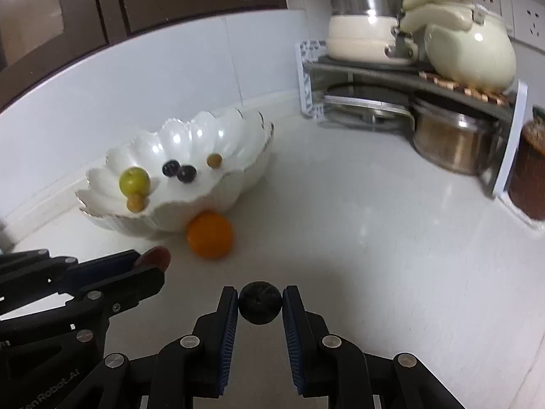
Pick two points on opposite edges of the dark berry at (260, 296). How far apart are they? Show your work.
True span ≈ 2.2 cm
Opposite edges: (260, 281), (260, 324)
Span in the image = 324 - 281 = 43 px
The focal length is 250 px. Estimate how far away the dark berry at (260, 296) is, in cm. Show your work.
Depth = focal length × true span / span in the image = 250 × 2.2 / 43 = 12.8 cm
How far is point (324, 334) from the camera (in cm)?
8.5
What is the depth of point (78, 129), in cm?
34.8
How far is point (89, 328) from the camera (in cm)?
8.0
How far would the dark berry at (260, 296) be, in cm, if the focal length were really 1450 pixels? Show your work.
Depth = focal length × true span / span in the image = 1450 × 2.2 / 43 = 74.2 cm
